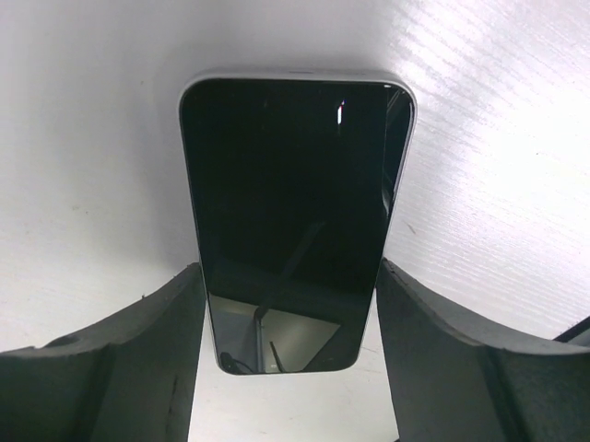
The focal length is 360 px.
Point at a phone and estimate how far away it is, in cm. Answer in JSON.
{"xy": [296, 154], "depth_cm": 11.0}
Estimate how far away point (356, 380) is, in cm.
20.5
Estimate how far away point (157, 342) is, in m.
0.089
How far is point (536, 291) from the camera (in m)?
0.162
